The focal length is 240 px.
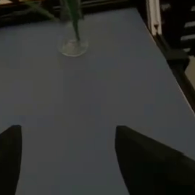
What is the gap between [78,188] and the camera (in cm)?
32.0

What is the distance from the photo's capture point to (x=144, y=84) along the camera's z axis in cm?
43.5

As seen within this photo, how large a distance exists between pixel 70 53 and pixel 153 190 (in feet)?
1.379

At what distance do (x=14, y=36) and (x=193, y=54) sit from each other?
1.679 ft

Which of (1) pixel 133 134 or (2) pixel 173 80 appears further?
(2) pixel 173 80

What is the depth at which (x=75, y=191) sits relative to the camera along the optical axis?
318mm

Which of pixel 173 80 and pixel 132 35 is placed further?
pixel 132 35

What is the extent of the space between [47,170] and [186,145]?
0.669ft

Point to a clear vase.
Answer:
[70,31]

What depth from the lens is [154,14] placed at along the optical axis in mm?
524

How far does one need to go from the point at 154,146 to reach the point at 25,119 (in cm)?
32.6

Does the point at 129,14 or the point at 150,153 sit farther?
the point at 129,14

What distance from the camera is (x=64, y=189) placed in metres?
0.319

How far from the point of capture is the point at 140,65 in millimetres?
462

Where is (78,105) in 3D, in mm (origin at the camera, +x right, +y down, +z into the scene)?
(-33, 14, 404)

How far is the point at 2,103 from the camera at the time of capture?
39.8 centimetres

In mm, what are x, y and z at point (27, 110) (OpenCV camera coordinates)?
(-122, 23, 393)

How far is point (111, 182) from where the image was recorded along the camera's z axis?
328 mm
